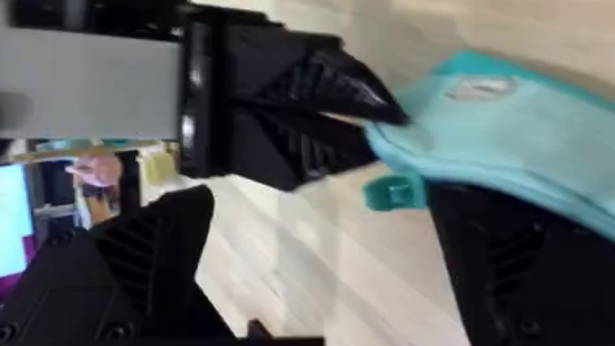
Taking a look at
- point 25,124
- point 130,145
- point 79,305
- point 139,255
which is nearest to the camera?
point 79,305

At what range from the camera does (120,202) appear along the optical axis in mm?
1339

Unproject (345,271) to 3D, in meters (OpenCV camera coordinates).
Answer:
(0.034, 0.089, 0.432)

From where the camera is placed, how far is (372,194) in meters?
0.23

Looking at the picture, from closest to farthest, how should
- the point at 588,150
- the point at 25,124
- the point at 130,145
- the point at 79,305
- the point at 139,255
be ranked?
the point at 79,305, the point at 139,255, the point at 588,150, the point at 25,124, the point at 130,145

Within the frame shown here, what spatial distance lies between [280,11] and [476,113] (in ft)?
0.92

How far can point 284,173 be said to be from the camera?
0.27 metres

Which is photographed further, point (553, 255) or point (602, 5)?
point (602, 5)

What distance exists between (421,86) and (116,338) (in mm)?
216

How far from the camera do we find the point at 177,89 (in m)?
0.28

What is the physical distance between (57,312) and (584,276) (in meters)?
0.13

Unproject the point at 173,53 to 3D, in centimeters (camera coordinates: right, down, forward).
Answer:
(-7.7, -6.9, 27.3)

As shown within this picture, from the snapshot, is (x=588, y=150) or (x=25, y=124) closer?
(x=588, y=150)

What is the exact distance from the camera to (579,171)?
16.7cm

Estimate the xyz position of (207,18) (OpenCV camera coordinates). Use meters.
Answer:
(-0.055, -0.085, 0.260)

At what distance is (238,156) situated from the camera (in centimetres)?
28.1

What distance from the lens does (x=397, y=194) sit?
0.22m

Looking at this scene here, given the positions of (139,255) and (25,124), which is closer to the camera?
(139,255)

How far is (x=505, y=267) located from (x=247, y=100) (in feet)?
0.59

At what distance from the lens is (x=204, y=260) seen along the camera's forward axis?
0.71 m

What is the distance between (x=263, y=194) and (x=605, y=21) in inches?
15.02

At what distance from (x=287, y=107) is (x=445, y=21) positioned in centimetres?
12.1

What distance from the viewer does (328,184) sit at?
434mm
